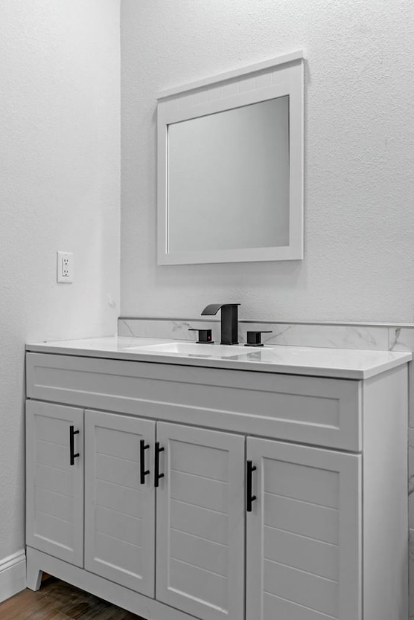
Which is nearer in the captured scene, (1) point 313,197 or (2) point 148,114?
(1) point 313,197

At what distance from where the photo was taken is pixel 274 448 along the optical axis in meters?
1.28

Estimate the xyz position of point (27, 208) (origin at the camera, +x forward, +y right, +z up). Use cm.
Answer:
(185, -62, 35)

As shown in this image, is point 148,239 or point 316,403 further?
point 148,239

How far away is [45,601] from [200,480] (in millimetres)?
770

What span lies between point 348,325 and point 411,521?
595 millimetres

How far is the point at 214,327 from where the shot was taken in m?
1.95

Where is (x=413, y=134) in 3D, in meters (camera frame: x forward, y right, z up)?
(1.53, 0.61, 0.51)

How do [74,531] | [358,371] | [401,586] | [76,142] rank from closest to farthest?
[358,371] < [401,586] < [74,531] < [76,142]

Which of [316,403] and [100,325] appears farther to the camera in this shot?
[100,325]

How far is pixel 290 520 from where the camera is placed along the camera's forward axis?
49.7 inches

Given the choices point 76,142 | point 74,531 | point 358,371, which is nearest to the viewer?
point 358,371

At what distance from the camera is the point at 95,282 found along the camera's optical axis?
2.12 metres

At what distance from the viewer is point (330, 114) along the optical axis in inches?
66.1

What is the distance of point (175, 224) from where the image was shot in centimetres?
205

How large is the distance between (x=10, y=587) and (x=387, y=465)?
1.30 metres

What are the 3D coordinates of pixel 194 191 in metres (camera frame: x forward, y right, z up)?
(2.00, -0.05, 0.45)

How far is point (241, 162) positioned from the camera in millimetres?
1870

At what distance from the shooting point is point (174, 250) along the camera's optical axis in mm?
2051

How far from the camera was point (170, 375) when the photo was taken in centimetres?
147

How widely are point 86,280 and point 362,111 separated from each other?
117cm

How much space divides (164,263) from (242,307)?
39 centimetres

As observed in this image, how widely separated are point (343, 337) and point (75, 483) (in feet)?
3.18
